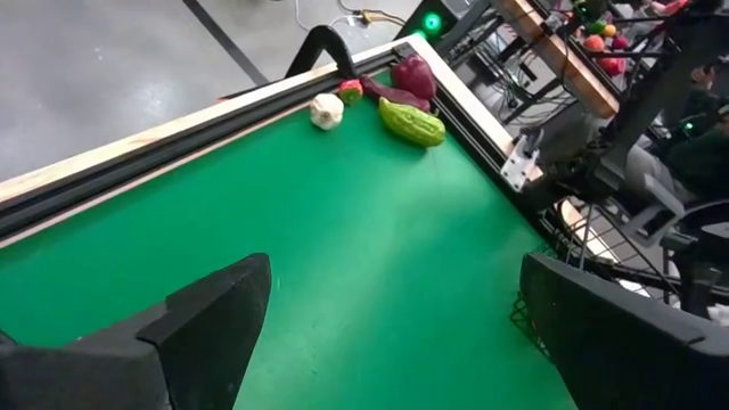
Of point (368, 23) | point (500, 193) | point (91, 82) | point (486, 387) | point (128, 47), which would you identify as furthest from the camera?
point (368, 23)

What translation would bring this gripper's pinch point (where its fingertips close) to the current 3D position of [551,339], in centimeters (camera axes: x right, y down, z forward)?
(3.7, 1.4, -1.7)

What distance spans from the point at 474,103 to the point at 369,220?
0.45 m

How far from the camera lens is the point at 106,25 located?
55.56 inches

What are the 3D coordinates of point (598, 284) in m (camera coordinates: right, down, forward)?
(0.053, 0.017, 0.084)

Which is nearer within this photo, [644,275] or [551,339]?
[551,339]

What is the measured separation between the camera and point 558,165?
2.014 ft

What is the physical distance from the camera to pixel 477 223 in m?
0.59

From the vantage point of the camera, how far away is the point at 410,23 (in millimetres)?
2118

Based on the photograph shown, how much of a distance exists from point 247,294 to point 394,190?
446mm

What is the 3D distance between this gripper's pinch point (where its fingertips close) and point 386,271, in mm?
349

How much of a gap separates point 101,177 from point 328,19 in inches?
85.96

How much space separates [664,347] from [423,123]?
0.53 m

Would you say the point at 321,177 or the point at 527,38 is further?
the point at 527,38

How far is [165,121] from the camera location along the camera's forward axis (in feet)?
4.46

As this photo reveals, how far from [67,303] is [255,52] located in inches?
67.57

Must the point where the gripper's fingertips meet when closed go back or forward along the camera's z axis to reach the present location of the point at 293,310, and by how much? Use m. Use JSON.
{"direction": "forward", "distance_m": 0.260}

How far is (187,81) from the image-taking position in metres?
1.49

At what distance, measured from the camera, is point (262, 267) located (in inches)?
3.92

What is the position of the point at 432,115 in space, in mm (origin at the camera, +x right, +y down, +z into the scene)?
(109, -153, 611)

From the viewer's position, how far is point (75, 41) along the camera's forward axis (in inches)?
51.85

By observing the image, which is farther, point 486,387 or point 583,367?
point 486,387

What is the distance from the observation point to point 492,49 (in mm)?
2519

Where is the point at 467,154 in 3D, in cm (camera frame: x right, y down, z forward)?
(18.3, -9.8, 67.1)

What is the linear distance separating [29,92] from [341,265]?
4.433 ft

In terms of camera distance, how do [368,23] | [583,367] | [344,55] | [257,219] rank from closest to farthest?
1. [583,367]
2. [257,219]
3. [344,55]
4. [368,23]

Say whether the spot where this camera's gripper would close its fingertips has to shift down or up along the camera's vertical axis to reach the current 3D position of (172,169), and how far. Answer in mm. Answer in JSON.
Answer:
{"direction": "up", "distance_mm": 59}
